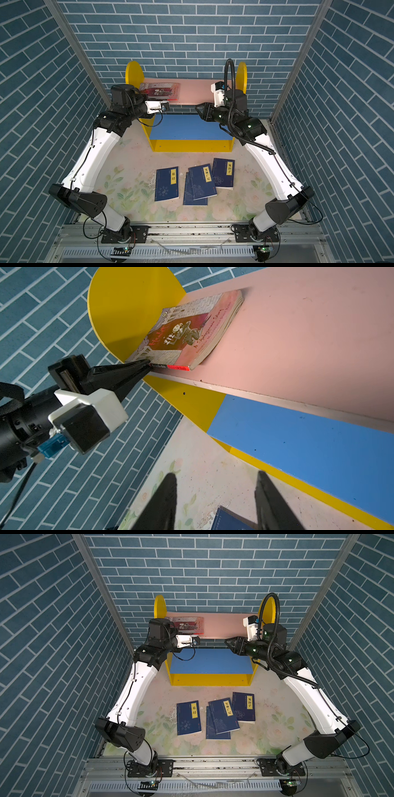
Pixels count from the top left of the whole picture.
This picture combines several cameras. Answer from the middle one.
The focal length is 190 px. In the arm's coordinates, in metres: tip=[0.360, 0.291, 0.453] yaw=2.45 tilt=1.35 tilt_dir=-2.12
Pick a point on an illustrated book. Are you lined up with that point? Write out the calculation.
Illustrated book: at (195, 325)
Spot straight below the gripper: (240, 500)
Gap right in the image ~ -0.039 m
Gap up in the image ~ 0.207 m
Image right, in the arm's axes = (cos(yaw), sin(yaw)) = (cos(2.45), sin(2.45)) = (-0.770, 0.638)
Image up, in the arm's axes = (-sin(yaw), cos(yaw)) = (-0.638, -0.770)
Move = gap right * image right + gap up * image up = -0.039 * (-0.770, 0.638) + 0.207 * (-0.638, -0.770) = (-0.102, -0.184) m
Goal = tip + move = (0.360, 0.291) + (-0.102, -0.184) = (0.258, 0.107) m
Distance to move = sqrt((-0.102)**2 + (-0.184)**2) = 0.210 m
Lined up (within 0.02 m)? 0.210 >= 0.02, so no
